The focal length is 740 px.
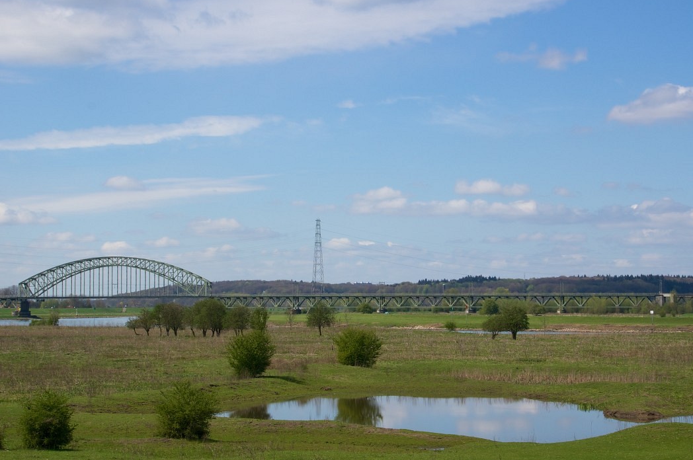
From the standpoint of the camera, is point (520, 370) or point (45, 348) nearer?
point (520, 370)

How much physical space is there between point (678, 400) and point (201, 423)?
2564cm

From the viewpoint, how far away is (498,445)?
2842 centimetres

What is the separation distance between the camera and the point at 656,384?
144 ft

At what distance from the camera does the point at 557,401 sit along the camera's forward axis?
4286 cm

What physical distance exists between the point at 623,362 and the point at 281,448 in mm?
38075

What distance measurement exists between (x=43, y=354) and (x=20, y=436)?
36.5 m

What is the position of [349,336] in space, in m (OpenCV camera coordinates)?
(0.23, 8.12, 56.70)

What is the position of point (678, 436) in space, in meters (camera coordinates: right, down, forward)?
(12.49, 7.78, 27.95)

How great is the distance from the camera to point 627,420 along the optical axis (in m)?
36.8

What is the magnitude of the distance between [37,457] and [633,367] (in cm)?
4260

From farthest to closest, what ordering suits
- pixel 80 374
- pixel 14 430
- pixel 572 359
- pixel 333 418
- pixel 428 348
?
pixel 428 348 → pixel 572 359 → pixel 80 374 → pixel 333 418 → pixel 14 430

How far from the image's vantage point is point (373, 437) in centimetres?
3129

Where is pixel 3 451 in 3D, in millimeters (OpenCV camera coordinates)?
(-11179, 7216, 24203)

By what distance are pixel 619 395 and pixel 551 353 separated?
24.7 meters

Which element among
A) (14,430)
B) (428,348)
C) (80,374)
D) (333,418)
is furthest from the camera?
(428,348)

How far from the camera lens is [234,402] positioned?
41.5 m

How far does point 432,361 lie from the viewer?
59236mm

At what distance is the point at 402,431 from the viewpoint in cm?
3287

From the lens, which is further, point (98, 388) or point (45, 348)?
point (45, 348)

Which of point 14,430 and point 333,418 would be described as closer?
point 14,430

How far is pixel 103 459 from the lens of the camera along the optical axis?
23554 millimetres

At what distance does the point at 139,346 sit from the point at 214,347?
8.19 m
